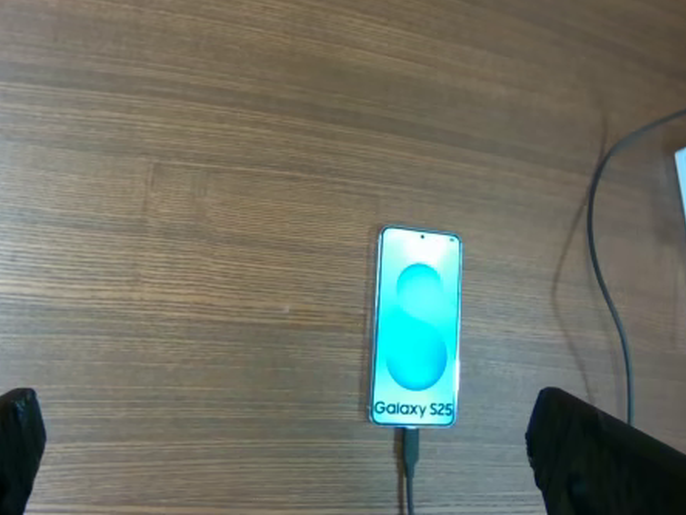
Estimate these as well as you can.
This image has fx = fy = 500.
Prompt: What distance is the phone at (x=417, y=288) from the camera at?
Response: 380 millimetres

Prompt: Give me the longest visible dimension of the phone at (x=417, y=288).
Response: 146 millimetres

